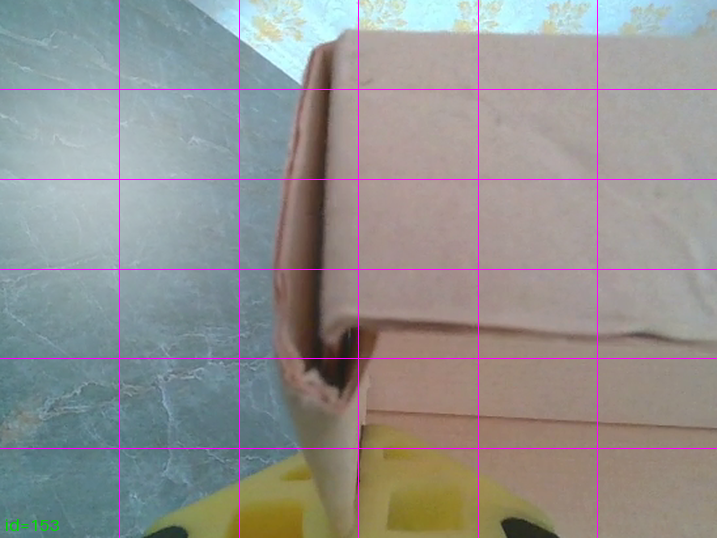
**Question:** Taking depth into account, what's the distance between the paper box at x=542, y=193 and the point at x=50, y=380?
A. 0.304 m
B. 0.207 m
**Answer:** B

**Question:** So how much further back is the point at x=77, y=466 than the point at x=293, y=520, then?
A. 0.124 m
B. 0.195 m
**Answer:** A

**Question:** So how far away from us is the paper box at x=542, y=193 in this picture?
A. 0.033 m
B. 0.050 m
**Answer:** B

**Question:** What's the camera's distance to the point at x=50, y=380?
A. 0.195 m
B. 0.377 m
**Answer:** A

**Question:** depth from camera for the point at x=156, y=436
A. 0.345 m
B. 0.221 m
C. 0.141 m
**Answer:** B

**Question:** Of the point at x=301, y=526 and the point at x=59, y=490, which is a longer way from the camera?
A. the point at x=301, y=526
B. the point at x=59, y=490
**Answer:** B

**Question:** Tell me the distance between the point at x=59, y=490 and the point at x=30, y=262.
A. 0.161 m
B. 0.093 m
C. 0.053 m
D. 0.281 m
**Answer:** B

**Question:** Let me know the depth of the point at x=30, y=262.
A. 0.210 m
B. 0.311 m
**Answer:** A

